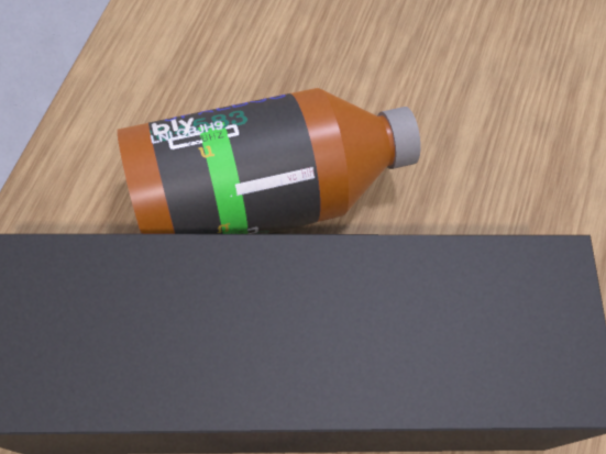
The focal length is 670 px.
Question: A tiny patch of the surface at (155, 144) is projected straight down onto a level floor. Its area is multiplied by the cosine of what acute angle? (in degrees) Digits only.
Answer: 10

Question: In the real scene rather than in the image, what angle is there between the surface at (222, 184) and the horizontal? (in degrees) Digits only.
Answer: 34

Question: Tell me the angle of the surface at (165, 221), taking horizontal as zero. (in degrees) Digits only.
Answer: 54

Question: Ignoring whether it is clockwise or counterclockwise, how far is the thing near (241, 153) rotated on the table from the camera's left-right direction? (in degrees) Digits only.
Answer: 16

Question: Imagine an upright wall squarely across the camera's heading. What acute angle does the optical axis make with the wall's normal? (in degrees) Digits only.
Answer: 65

